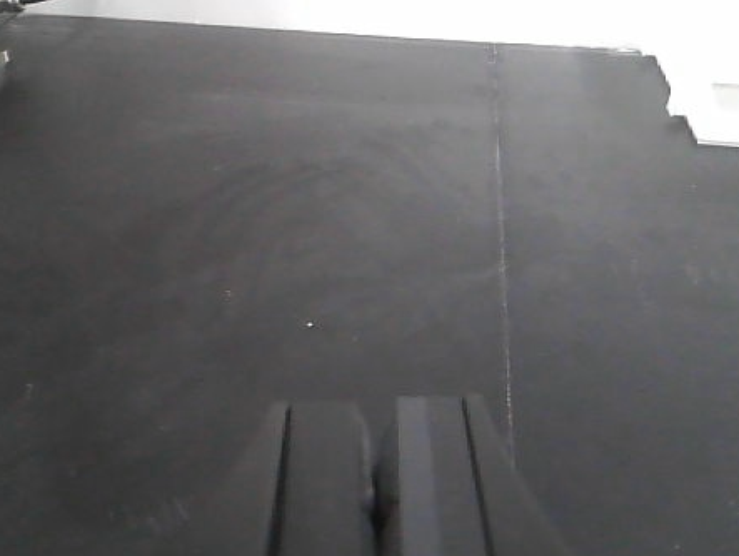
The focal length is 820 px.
depth of the spot at [87, 403] = 34.3 cm.
nearest pick (the spot at [332, 25], the spot at [701, 87]) = The spot at [701, 87].
estimated depth of the spot at [589, 334] = 38.9 cm.
